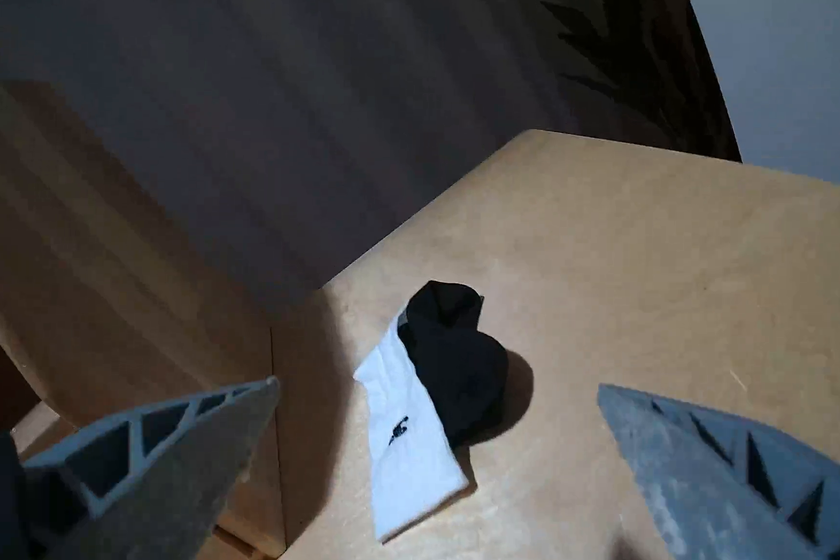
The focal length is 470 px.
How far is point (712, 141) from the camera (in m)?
1.083
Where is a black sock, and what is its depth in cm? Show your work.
Location: (455, 368)
Edges: (417, 376), (496, 340)
Size in the image = √((496 - 417)² + (376 - 340)²) = 87 px
Physical size ≈ 6.0 cm
Distance = focal length × physical size / size in the image = 470 × 6.0 / 87 = 32.4 cm
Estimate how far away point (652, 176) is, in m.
0.389
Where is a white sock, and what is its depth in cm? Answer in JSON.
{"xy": [414, 454], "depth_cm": 28.7}
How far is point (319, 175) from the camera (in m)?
1.082
